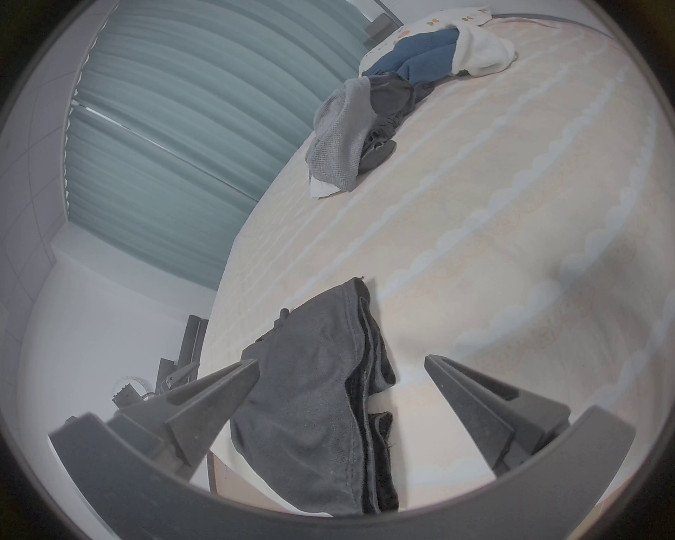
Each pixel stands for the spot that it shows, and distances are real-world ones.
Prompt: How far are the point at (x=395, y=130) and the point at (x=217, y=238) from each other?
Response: Roughly 2.056 m.

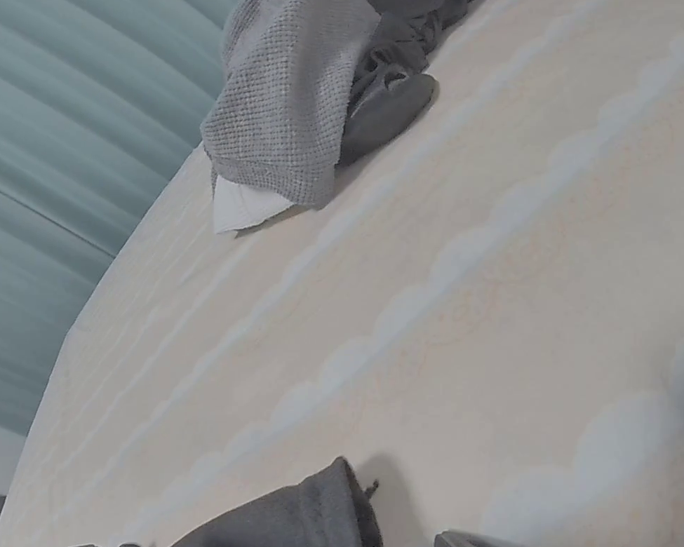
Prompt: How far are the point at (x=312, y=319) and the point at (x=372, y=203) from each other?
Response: Roughly 0.069 m.

